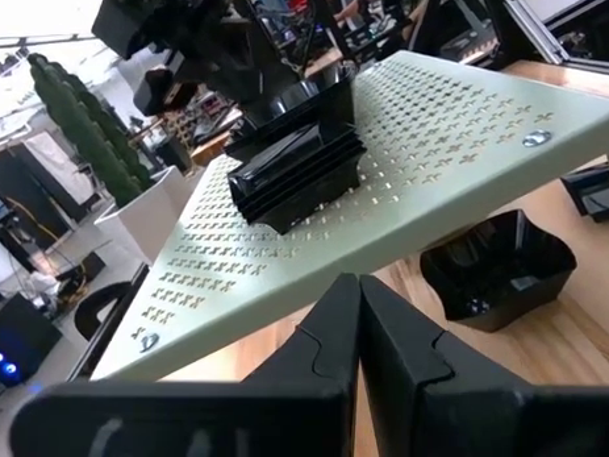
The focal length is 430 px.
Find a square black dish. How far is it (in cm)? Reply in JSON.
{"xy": [496, 273], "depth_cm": 32.3}
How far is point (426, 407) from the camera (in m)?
0.058
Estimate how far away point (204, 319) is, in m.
0.180
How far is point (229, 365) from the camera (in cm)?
43.1
